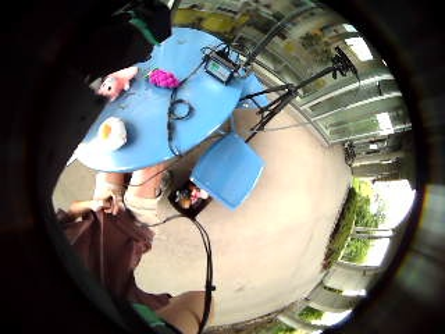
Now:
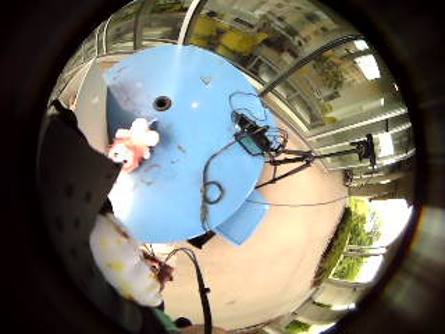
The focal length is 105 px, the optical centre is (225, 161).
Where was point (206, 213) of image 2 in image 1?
[172, 131]
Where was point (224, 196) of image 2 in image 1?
[193, 116]
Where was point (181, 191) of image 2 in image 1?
[150, 111]
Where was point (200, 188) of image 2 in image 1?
[168, 108]
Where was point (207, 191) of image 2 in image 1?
[175, 109]
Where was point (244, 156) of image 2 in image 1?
[216, 85]
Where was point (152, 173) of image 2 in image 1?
[128, 99]
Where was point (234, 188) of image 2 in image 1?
[204, 111]
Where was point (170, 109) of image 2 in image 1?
[151, 59]
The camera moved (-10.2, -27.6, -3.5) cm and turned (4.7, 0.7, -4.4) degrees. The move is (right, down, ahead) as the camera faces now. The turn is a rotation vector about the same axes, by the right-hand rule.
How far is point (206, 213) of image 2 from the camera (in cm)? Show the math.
Same point in image 1: (172, 131)
Lens distortion: too large to triangulate
Depth ~ 35.6 cm
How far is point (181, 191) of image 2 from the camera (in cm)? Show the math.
Same point in image 1: (150, 111)
Lens distortion: too large to triangulate
Depth ~ 33.9 cm
